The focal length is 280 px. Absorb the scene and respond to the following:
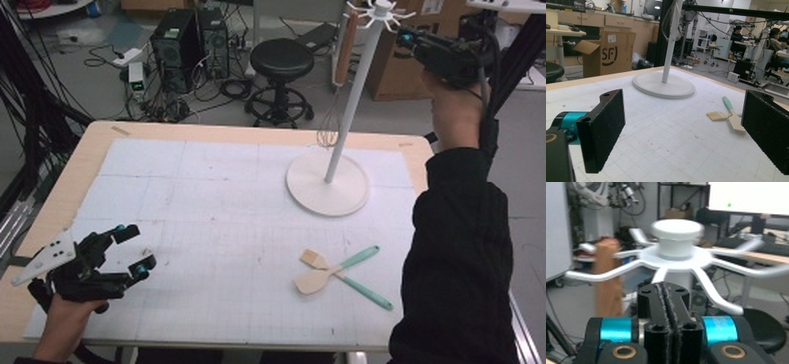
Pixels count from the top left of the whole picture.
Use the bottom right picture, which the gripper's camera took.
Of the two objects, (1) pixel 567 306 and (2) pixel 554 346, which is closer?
(2) pixel 554 346

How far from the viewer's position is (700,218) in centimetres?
305.4

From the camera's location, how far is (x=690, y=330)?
0.078m

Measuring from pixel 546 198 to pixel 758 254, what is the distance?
169.6cm

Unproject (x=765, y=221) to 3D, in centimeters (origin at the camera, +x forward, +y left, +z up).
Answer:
(174.0, -55.6, 29.5)

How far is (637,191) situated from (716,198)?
185.7cm

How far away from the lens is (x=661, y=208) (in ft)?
11.340

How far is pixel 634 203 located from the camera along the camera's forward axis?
10.225 ft

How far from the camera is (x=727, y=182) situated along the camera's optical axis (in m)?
1.635

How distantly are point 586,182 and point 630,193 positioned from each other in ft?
1.564

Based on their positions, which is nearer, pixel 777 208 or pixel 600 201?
pixel 777 208

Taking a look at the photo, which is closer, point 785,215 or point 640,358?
point 640,358

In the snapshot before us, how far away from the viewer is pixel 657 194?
10.890ft

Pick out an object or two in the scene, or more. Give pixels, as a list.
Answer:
- white spoked rack (677, 244)

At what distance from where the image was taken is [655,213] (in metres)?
3.496

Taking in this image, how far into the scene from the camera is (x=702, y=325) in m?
0.088

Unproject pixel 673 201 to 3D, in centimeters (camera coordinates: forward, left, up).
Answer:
(343.6, -5.3, 83.5)

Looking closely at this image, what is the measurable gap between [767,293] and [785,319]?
1.556 feet
